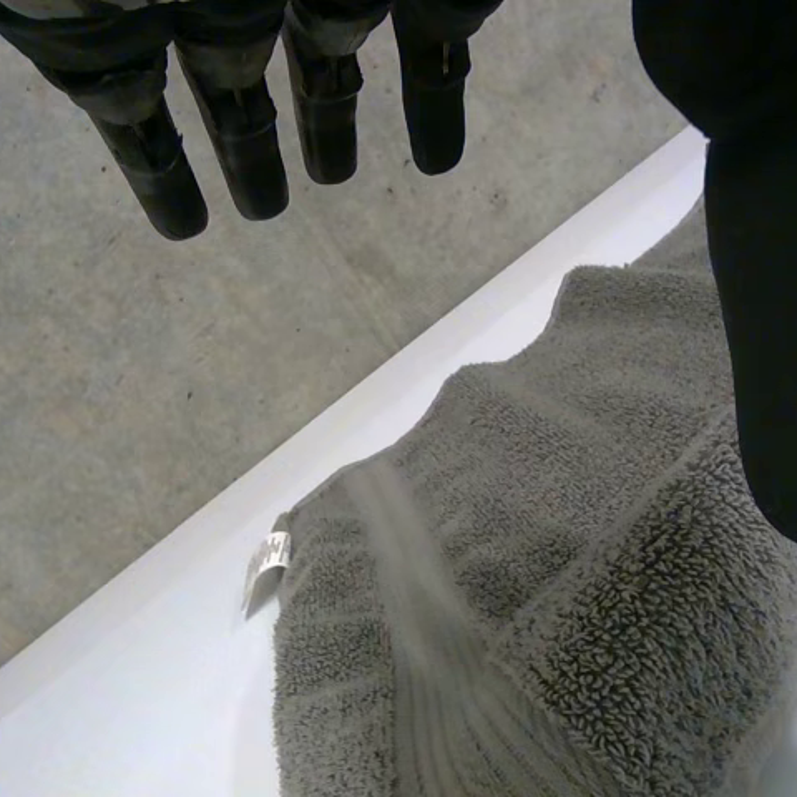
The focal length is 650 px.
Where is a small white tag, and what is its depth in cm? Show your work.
Position in the image: (268, 563)
Opposite edges: (242, 613), (286, 531)
Size in pixels = sqrt((286 - 242)^2 + (613 - 531)^2) = 93 px
True size: about 5.5 cm
Distance from the camera = focal length * true size / size in pixels = 650 * 5.5 / 93 = 38.4 cm
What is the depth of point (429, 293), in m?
0.767
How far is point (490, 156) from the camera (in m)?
0.783
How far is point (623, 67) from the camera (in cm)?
85.1
